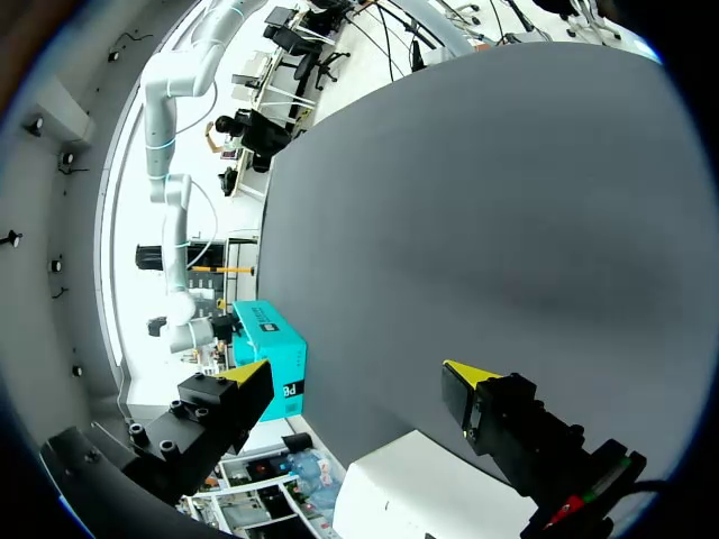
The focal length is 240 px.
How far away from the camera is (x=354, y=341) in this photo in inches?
19.04

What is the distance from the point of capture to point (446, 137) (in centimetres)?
31.5

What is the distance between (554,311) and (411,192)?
285mm

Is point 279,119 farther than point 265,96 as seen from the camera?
Yes

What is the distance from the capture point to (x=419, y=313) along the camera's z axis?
358 mm

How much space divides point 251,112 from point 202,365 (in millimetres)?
3539

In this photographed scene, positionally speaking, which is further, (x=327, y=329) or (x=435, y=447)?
(x=327, y=329)

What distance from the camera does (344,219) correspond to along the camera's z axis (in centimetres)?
52.6

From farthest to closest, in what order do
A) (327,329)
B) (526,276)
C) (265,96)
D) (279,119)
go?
(279,119)
(265,96)
(327,329)
(526,276)

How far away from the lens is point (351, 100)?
6.157 feet

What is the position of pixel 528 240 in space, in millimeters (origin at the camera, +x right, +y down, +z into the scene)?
(205, -41, 228)

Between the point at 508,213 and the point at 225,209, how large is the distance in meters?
3.274

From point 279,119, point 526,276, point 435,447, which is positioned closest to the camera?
point 526,276

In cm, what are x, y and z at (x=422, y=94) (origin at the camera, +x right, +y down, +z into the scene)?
(12.6, -34.5, 34.4)

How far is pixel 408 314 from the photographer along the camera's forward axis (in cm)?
37.6

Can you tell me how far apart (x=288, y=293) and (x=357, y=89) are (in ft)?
7.097

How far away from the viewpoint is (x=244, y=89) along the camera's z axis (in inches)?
90.79

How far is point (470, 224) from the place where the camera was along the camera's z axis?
11.54 inches

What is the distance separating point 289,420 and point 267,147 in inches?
139.12

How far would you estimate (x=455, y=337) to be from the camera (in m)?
0.305

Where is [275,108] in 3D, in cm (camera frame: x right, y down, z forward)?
(-122.1, -250.9, 275.9)

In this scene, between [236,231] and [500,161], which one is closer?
[500,161]

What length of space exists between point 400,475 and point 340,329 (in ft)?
1.122
